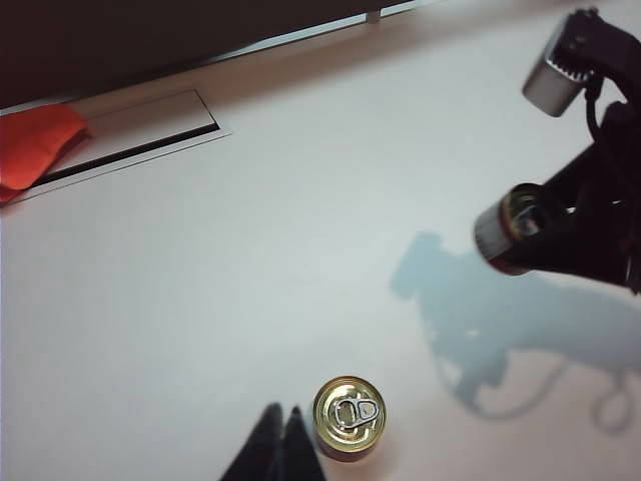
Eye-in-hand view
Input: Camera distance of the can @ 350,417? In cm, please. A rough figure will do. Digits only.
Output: 31
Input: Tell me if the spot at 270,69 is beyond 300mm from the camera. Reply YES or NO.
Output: YES.
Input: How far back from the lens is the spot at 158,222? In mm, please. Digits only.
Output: 489
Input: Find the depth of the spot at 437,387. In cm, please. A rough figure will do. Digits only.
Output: 39
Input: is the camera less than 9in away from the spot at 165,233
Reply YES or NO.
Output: NO.
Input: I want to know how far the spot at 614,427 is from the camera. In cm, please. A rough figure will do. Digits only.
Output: 37
